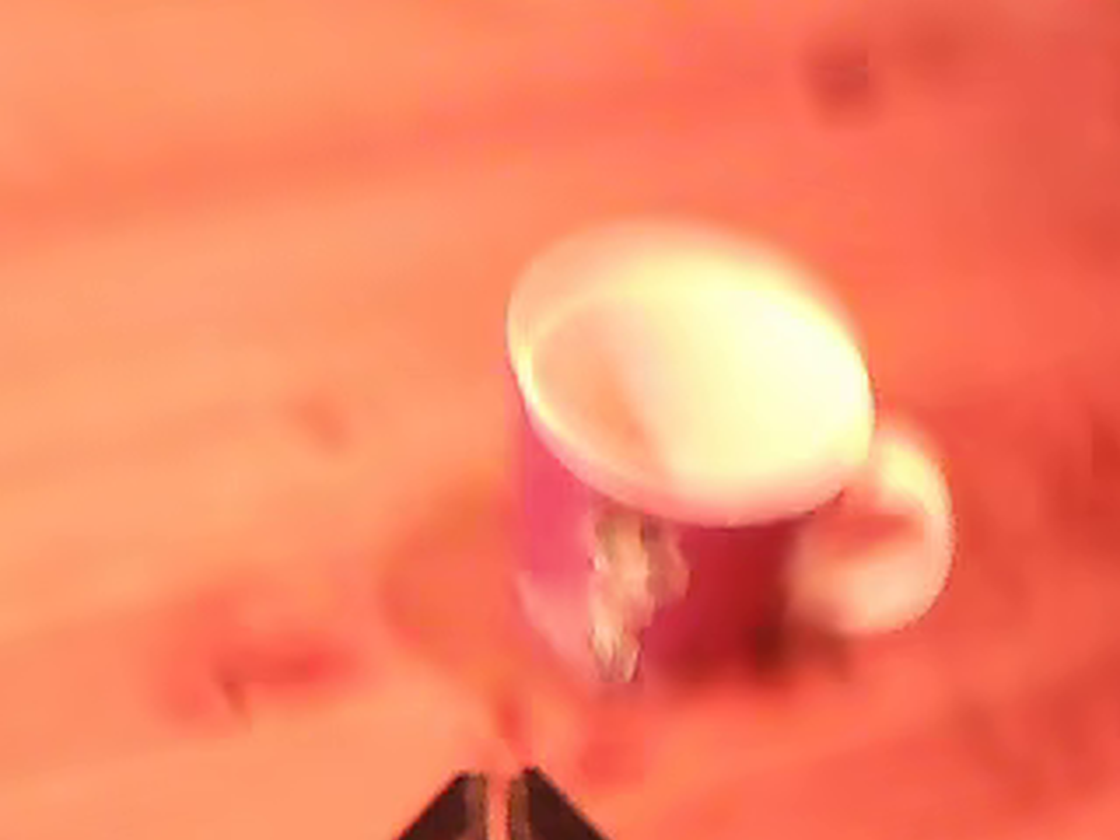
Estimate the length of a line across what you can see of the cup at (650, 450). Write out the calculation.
True span ≈ 8.1 cm
Opposite edges: (518, 469), (875, 418)
Span in the image = √((875 - 518)² + (469 - 418)²) = 361 px
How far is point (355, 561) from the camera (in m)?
0.423
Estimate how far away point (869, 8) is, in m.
0.642
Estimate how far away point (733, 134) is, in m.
0.574
